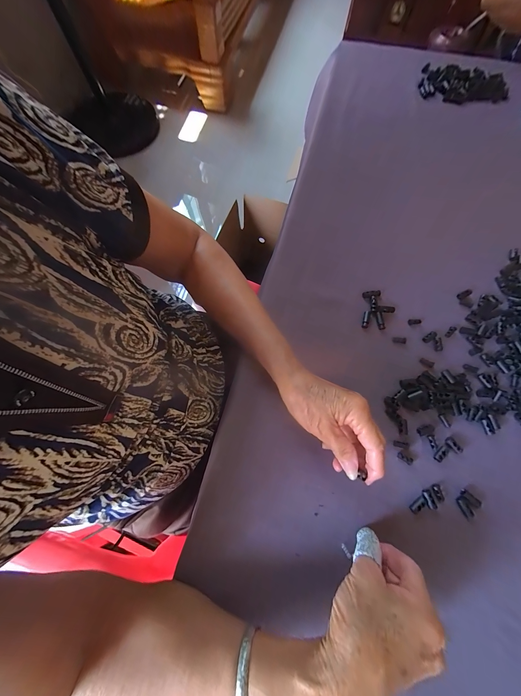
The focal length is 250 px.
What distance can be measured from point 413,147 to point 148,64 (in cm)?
135.3

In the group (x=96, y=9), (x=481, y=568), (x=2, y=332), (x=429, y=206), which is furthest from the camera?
(x=96, y=9)

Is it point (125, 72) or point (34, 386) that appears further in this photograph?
point (125, 72)

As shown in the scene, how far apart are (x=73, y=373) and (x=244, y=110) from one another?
1.68 metres

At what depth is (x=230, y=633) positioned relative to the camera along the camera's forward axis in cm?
20.5

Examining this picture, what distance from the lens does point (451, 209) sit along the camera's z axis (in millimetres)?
776

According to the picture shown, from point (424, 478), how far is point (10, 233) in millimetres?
428

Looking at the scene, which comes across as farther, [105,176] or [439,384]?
[439,384]

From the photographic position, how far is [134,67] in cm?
118.9

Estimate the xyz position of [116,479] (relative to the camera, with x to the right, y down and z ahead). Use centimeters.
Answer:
(-15.4, 14.0, 26.2)

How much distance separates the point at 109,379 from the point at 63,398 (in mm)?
36

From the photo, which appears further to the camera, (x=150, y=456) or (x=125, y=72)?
(x=125, y=72)

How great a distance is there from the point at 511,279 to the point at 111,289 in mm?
532

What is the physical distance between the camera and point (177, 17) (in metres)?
0.99

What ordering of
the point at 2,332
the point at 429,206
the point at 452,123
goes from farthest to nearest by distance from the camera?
the point at 429,206 > the point at 452,123 > the point at 2,332

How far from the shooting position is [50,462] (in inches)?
7.25

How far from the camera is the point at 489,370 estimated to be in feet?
1.07

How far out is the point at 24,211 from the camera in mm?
159

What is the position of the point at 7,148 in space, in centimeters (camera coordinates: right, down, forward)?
(-15.1, -11.9, 14.7)

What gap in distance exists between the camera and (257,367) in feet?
1.04

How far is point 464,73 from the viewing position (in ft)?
1.78

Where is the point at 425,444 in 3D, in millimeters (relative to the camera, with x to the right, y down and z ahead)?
(199, 117, 297)

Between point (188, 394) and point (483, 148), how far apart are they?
2.763 ft
